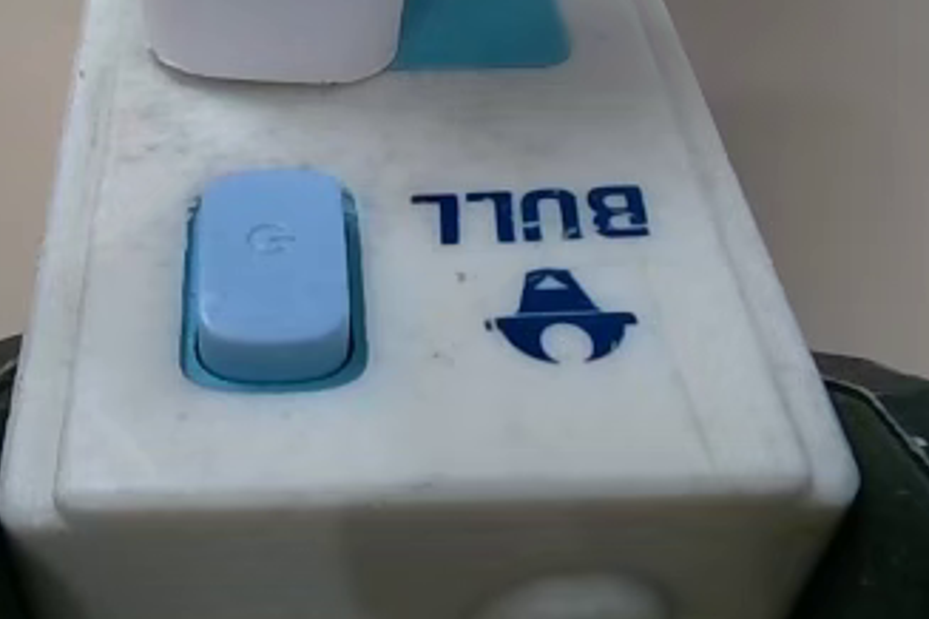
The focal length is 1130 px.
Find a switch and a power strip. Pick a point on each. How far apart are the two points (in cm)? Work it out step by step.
Switch: at (271, 239), depth ≈ 7.9 cm
Power strip: at (575, 438), depth ≈ 7.2 cm
Gap in the image plane ≈ 2.4 cm
Depth gap = 7.9 - 7.2 = 0.7 cm
Total distance = √(gap in the image plane² + depth gap²) = √(2.4² + 0.7²) = 2.5 cm
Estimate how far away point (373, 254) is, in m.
0.083
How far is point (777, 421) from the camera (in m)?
0.072
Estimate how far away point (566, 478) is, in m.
0.071
